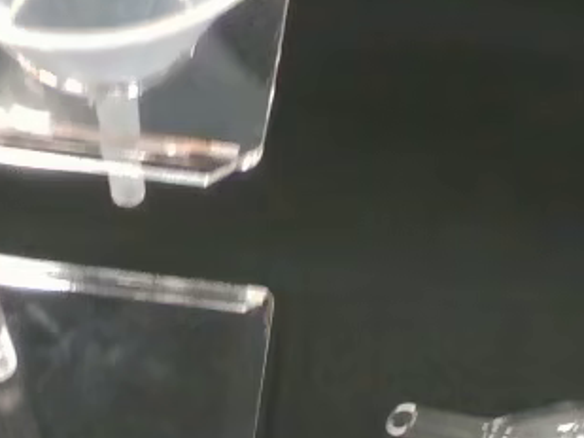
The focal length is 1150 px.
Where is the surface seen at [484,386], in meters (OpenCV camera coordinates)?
(0.072, 0.063, 0.434)

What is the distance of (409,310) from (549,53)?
0.160 m

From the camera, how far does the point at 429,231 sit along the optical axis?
0.477m

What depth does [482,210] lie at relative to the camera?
48.5 centimetres

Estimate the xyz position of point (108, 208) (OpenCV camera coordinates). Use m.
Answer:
(-0.076, -0.004, 0.475)

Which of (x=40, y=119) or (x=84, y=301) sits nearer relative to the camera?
(x=40, y=119)

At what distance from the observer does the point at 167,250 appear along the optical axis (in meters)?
0.464

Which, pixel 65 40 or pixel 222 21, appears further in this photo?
pixel 222 21

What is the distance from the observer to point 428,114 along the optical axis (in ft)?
1.693

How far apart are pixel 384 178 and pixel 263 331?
9.3 centimetres

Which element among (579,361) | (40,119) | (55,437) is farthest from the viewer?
(579,361)

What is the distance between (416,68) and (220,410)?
196 mm

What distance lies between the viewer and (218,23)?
0.903 feet

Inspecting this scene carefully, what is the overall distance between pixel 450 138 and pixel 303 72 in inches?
2.90

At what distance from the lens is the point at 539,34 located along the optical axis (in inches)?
21.62

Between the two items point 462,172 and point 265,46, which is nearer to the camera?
point 265,46

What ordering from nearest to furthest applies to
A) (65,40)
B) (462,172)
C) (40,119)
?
(65,40) → (40,119) → (462,172)

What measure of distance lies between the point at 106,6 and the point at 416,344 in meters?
0.216

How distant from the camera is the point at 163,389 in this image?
42.4cm

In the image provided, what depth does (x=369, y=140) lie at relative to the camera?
19.89 inches

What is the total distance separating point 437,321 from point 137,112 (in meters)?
0.218

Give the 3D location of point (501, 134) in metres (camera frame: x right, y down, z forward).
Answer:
(0.091, -0.036, 0.511)

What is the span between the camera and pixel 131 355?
43.1cm
